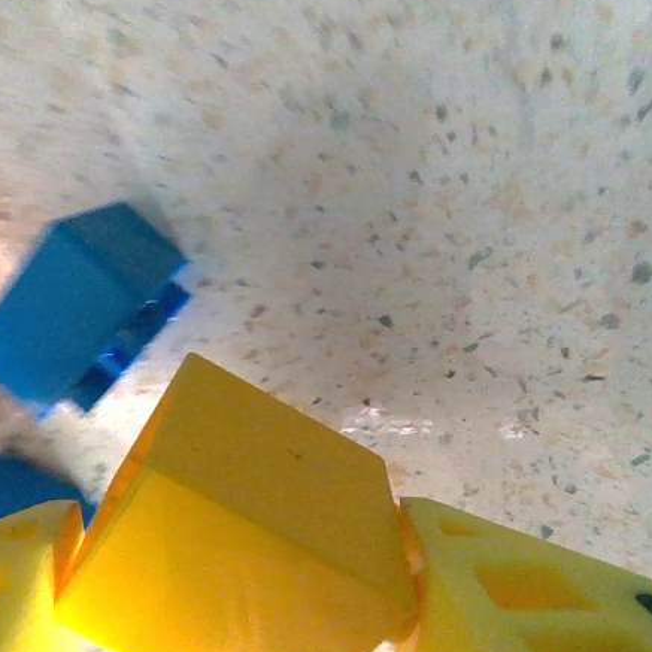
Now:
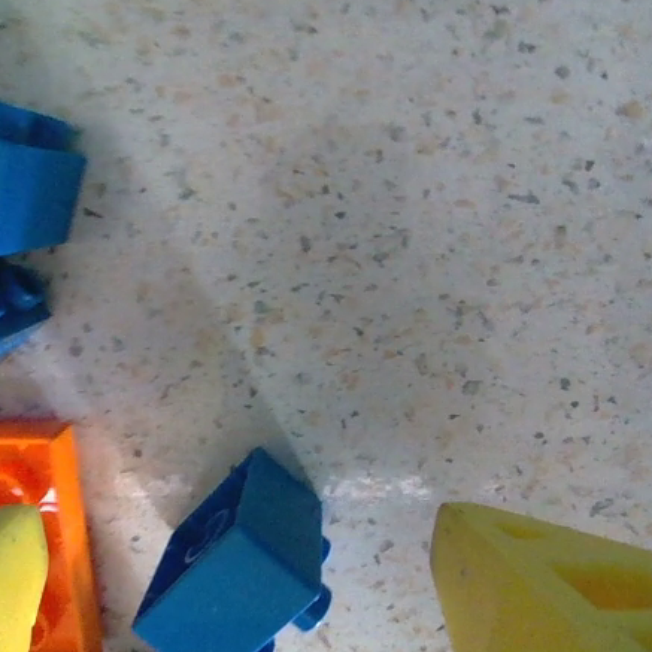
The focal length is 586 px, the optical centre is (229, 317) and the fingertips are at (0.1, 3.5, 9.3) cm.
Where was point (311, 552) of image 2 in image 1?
[147, 275]
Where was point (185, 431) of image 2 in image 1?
[47, 188]
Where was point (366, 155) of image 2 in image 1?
out of view
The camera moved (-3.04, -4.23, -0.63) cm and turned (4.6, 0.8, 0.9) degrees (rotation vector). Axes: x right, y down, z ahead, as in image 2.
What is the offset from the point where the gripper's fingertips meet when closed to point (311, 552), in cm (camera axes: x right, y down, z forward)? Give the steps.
Same point in image 1: (147, 275)
Lens distortion: small
Without the rotation = (147, 275) rotated by (-4.6, -0.8, -0.9) degrees = (139, 323)
Parallax in y = 323 - 552 = -229 px
Pixels from centre = 323 - 317 = 6 px
Depth = (focal length × move down - pixels from centre × move ahead) / parallax = (586 × (-4.23) - 6 × (-0.63)) / (-229) = (-2478.78 - (-3.78)) / (-229) = -2475 / (-229) = 10.8 cm
Right of the camera = (x - centre x) × depth / focal length = (311 - 229) × 10.8 / 586 = 1.5 cm
Down from the camera = (y - centre y) × depth / focal length = (552 - 317) × 10.8 / 586 = 4.3 cm
Offset = (right, down, depth) - fingertips = (1.5, 4.3, 10.8) - (0.1, 3.5, 9.3) = (1.4, 0.8, 1.5) cm
Would closing now pinch that exact spot? maybe
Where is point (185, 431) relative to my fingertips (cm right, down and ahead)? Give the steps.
Same point in image 1: (47, 188)
Lens distortion: small
Without the rotation = (47, 188) rotated by (-4.6, -0.8, -0.9) degrees = (39, 239)
Parallax in y = 239 - 431 = -192 px
Pixels from centre = 239 - 317 = -78 px
Depth = (focal length × move down - pixels from centre × move ahead) / parallax = (586 × (-4.23) - (-78) × (-0.63)) / (-192) = (-2478.78 - 49.14) / (-192) = -2527.92 / (-192) = 13.2 cm
Right of the camera = (x - centre x) × depth / focal length = (185 - 229) × 13.2 / 586 = -1.0 cm
Down from the camera = (y - centre y) × depth / focal length = (431 - 317) × 13.2 / 586 = 2.6 cm
Offset = (right, down, depth) - fingertips = (-1.0, 2.6, 13.2) - (0.1, 3.5, 9.3) = (-1.1, -0.9, 3.9) cm
Would closing now pinch that exact spot? no
